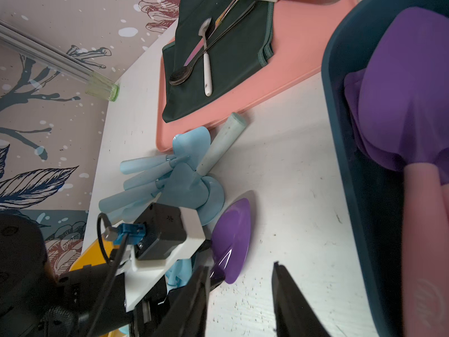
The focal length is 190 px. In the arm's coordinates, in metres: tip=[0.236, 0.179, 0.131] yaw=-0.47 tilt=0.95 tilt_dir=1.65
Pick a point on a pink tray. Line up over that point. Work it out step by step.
Pink tray: at (305, 23)
Going straight down, the gripper lands at: (312, 252)
Gap right in the image ~ 0.023 m (as if seen from straight overhead; perspective puts the point's pixel left of the landing spot)
Gap up in the image ~ 0.259 m
Image right, in the arm's axes = (cos(yaw), sin(yaw)) = (cos(-0.47), sin(-0.47)) = (0.892, -0.453)
Image up, in the arm's axes = (-sin(yaw), cos(yaw)) = (0.453, 0.892)
Move = gap right * image right + gap up * image up = 0.023 * (0.892, -0.453) + 0.259 * (0.453, 0.892) = (0.138, 0.221) m
Target = tip + move = (0.236, 0.179) + (0.138, 0.221) = (0.374, 0.400) m
Length of the move = sqrt(0.138**2 + 0.221**2) = 0.261 m
Lined up before the move (within 0.02 m)? 0.261 >= 0.02, so no
